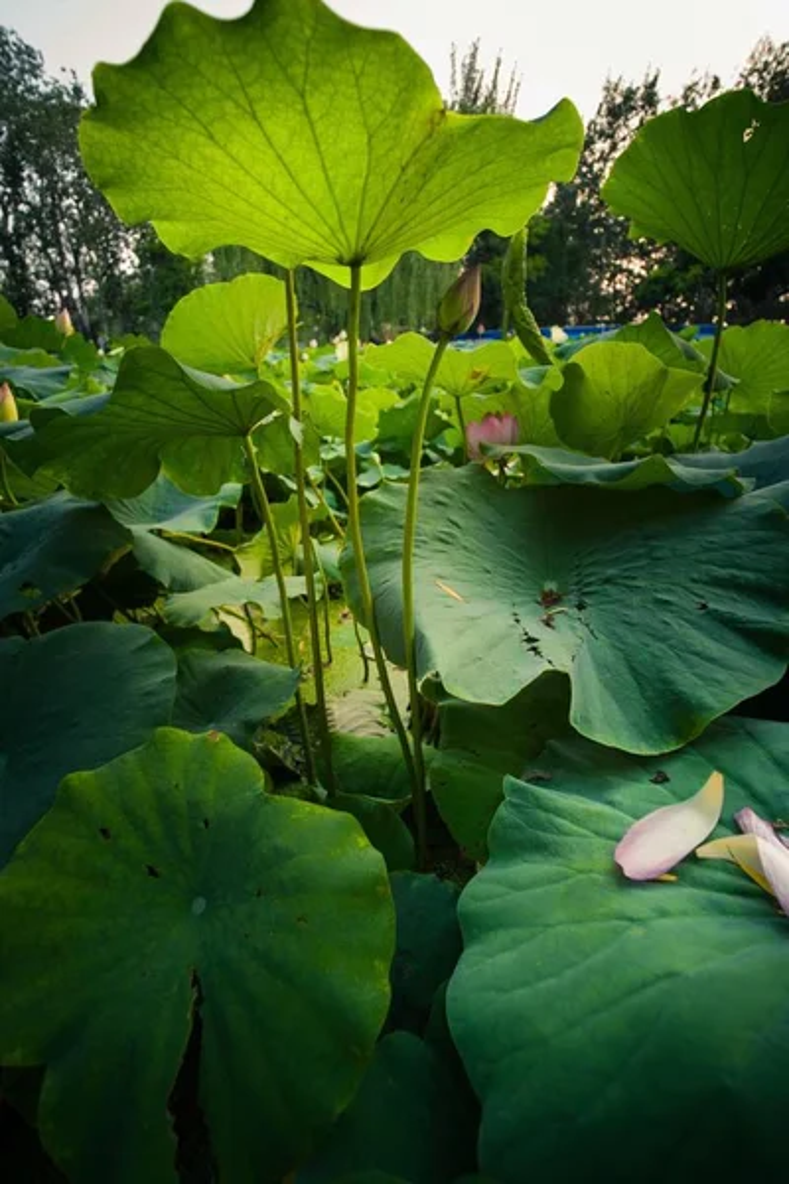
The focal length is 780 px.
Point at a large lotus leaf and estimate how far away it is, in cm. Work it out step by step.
Position in the image: (166, 431)
Opposite edges: (44, 448), (286, 415)
Size in pixels = √((286 − 44)² + (448 − 415)²) = 244 px
Physical size ≈ 29.4 cm
Depth = focal length × physical size ÷ size in pixels = 780 × 29.4 ÷ 244 = 94.0 cm
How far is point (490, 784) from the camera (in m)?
0.830
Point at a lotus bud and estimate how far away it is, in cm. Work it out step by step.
Position in the image: (460, 302)
Opposite edges: (446, 336), (478, 263)
Size in pixels = √((478 − 446)² + (336 − 263)²) = 80 px
Physical size ≈ 8.6 cm
Depth = focal length × physical size ÷ size in pixels = 780 × 8.6 ÷ 80 = 83.8 cm
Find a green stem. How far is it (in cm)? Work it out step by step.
Position in the image: (411, 604)
Opposite edges: (419, 865), (442, 336)
Size in pixels = √((442 − 419)² + (865 − 336)²) = 529 px
Physical size ≈ 56.0 cm
Depth = focal length × physical size ÷ size in pixels = 780 × 56.0 ÷ 529 = 82.6 cm
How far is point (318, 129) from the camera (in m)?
0.668
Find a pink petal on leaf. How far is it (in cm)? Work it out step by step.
Position in the image: (671, 833)
Opposite edges: (624, 871), (722, 790)
Size in pixels = √((722 − 624)² + (871 − 790)²) = 127 px
Physical size ≈ 10.1 cm
Depth = focal length × physical size ÷ size in pixels = 780 × 10.1 ÷ 127 = 62.0 cm
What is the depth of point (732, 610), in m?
0.797
